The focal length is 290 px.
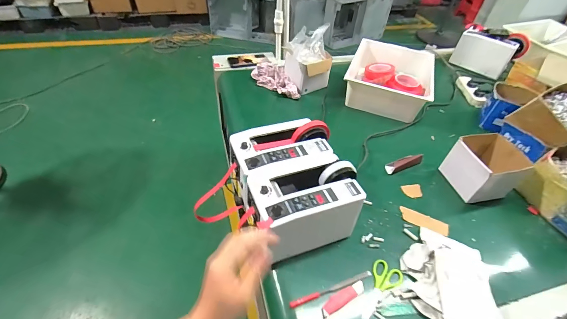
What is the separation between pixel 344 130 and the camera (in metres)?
1.010

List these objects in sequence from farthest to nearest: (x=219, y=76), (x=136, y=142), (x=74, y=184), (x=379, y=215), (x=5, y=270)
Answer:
(x=136, y=142) > (x=74, y=184) > (x=5, y=270) > (x=219, y=76) > (x=379, y=215)

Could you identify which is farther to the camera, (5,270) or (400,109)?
(5,270)

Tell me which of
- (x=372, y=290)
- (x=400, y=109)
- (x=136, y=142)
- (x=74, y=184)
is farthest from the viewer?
(x=136, y=142)

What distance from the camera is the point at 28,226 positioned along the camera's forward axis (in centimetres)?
137.3

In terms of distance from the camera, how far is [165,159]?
182.3cm

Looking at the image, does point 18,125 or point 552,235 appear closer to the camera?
point 552,235

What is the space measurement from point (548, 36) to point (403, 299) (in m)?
1.649

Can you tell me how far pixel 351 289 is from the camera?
57.7cm

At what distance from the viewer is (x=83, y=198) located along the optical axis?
4.888ft

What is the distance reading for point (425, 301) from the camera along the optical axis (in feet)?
1.824

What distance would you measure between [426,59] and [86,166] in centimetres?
174.9

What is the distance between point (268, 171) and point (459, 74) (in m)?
1.047

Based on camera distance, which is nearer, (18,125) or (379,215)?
(379,215)

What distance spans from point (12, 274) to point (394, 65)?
74.00 inches

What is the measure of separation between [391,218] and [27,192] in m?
1.672

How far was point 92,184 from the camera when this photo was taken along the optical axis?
1.530 meters

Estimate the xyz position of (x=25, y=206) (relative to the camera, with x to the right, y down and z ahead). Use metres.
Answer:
(-1.238, 0.227, 1.394)

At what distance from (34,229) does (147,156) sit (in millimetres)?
657

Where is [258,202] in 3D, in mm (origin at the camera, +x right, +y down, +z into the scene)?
(-48, 82, 548)

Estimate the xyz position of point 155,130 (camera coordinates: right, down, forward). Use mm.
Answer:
(-925, -212, 2101)

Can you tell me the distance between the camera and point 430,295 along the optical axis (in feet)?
1.827

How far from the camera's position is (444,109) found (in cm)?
106.6
